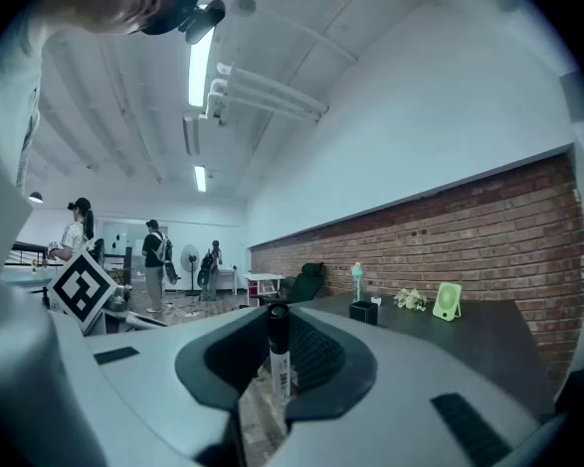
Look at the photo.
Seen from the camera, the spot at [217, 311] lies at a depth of 2643 mm.
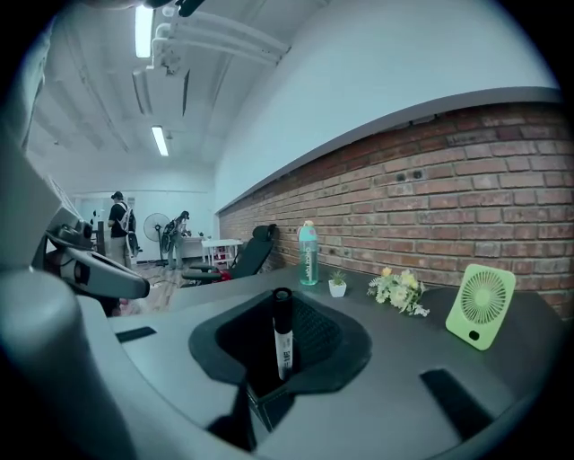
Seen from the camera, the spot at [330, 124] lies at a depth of 594 mm.
